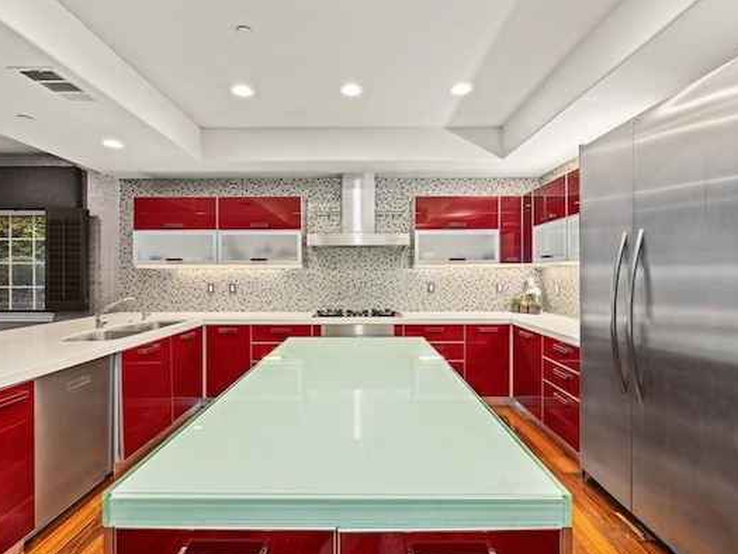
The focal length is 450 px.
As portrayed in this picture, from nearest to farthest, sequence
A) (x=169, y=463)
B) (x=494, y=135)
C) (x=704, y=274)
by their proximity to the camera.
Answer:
(x=169, y=463) → (x=704, y=274) → (x=494, y=135)

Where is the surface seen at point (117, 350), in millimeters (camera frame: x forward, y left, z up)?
(2732, 1558, -457)

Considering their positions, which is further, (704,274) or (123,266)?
(123,266)

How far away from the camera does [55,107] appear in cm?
275

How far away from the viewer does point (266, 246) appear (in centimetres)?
452

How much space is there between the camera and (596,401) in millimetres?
2508

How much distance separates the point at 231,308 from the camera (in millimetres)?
4889

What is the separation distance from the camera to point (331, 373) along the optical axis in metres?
1.59

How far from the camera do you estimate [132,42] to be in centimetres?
253

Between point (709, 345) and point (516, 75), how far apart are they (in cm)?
209

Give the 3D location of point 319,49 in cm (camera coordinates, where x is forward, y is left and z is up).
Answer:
(264, 29, 135)

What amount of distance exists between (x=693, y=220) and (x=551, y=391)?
1919mm

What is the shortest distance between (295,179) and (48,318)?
3.06 meters

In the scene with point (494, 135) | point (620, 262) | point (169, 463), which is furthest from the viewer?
point (494, 135)

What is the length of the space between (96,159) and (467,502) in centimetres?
447

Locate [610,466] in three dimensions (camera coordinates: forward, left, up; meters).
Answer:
(2.38, -1.28, -1.00)

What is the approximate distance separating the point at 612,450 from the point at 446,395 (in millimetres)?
1601

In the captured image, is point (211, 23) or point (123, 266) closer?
point (211, 23)

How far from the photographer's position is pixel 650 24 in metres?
2.00

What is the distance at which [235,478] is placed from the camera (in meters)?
0.77

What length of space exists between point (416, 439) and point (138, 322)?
354 cm

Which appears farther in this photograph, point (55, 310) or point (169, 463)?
point (55, 310)

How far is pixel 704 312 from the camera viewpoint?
1.73 m
